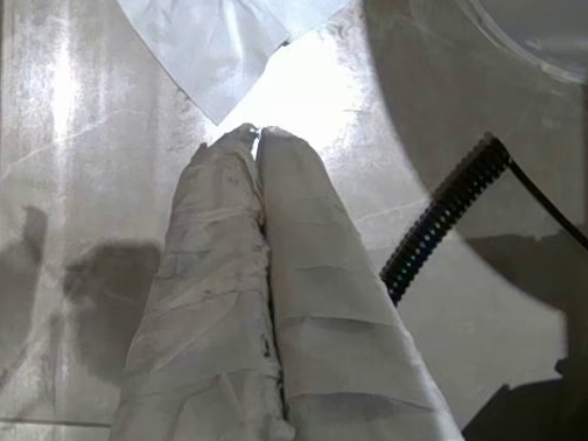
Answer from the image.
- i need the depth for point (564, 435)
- It's about 64.8 centimeters away.
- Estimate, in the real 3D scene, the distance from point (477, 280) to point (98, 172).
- Around 31.6 centimeters, point to point.
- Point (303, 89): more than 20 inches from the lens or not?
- yes
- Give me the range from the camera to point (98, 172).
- It's 58.7 centimeters away.
